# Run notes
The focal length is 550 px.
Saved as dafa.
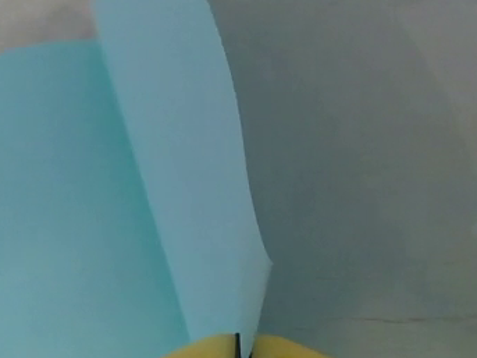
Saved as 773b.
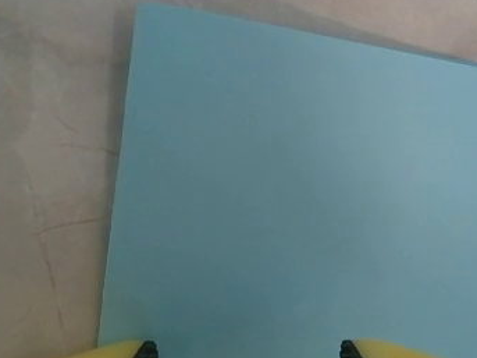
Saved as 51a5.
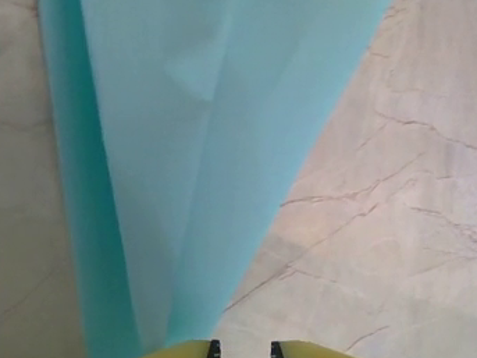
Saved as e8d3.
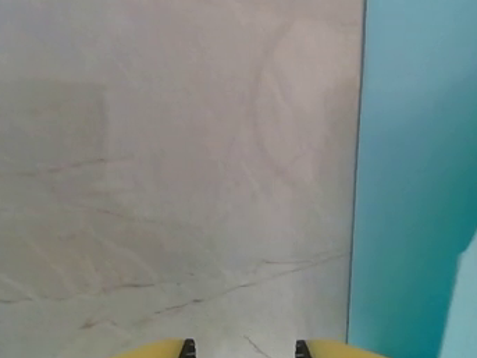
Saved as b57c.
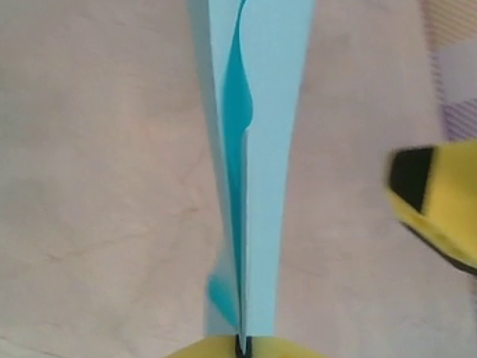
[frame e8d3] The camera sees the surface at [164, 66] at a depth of 11.1 cm.
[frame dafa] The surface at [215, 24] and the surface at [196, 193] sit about 4.9 cm from each other.
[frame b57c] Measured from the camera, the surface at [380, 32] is 61.1 cm away.
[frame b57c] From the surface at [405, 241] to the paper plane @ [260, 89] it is 49.0 cm.
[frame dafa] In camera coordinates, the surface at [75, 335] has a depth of 19.4 cm.
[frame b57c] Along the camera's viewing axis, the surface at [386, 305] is 49.5 cm out.
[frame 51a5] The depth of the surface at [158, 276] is 10.0 cm.
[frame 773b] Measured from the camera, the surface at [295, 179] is 10.2 cm away.
